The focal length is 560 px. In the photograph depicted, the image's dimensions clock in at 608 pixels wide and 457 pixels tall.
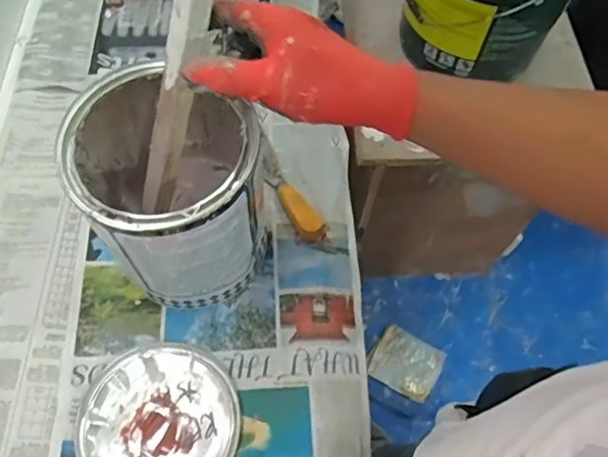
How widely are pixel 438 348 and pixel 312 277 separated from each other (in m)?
0.974

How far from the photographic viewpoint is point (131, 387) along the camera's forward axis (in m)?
0.555

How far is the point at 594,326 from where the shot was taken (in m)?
1.535

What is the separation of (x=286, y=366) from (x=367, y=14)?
894 millimetres

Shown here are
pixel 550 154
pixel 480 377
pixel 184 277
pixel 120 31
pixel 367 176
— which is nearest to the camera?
pixel 550 154

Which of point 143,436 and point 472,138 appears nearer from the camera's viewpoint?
point 472,138

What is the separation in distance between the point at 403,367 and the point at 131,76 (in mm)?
1165

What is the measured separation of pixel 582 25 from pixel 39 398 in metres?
1.504

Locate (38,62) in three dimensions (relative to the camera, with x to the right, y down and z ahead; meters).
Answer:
(-0.355, -0.222, 0.726)

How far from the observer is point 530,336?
4.922ft

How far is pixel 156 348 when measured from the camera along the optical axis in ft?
1.862

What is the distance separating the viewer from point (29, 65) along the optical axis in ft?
2.370

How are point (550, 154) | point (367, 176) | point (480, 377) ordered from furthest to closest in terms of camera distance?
point (480, 377) → point (367, 176) → point (550, 154)

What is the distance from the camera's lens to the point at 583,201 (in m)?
0.402

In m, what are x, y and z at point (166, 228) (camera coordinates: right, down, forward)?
(-0.103, 0.000, 0.412)

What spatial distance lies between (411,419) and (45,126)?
1.075 m

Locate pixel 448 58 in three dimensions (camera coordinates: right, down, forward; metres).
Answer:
(0.255, -0.301, 0.985)

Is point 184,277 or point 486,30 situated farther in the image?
point 486,30

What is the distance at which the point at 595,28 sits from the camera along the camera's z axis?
4.742 feet

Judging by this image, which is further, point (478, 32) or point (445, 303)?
point (445, 303)

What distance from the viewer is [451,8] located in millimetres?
888

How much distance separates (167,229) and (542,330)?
4.460 feet

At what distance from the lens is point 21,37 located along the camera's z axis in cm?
74.2
